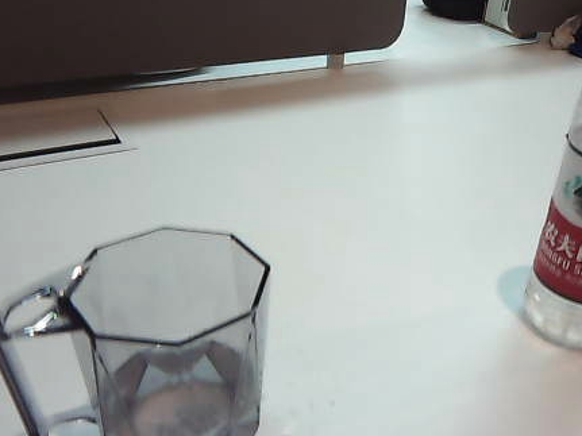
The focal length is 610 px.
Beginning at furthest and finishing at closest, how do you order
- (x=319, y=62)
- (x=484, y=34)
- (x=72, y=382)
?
(x=484, y=34) > (x=319, y=62) > (x=72, y=382)

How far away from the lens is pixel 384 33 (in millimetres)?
834

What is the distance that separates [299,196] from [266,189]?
1.18 inches

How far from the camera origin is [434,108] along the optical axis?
2.371ft

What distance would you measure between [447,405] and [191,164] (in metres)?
0.342

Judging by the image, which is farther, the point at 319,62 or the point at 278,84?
the point at 319,62

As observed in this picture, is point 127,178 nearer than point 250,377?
No

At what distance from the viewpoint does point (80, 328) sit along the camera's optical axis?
0.775ft

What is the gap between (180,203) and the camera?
519mm

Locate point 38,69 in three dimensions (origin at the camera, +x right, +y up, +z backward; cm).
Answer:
(-26.0, 15.4, -67.3)

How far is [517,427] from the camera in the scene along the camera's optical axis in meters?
0.320

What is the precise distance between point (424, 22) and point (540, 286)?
0.828 meters

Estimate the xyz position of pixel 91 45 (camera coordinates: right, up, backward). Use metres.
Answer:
(-0.210, 0.183, -0.681)

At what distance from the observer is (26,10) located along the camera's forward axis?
636 millimetres

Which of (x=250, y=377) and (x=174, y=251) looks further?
(x=174, y=251)

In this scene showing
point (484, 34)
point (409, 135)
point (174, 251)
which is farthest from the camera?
point (484, 34)

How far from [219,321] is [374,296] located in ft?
0.464

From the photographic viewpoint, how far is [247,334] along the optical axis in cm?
24.6

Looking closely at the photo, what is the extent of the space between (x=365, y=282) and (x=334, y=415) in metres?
0.121

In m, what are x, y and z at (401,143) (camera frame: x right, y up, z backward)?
(0.116, 0.078, -0.634)

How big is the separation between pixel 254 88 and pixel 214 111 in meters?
0.090

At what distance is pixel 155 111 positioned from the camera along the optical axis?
68.5 centimetres

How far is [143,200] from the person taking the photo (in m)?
0.522
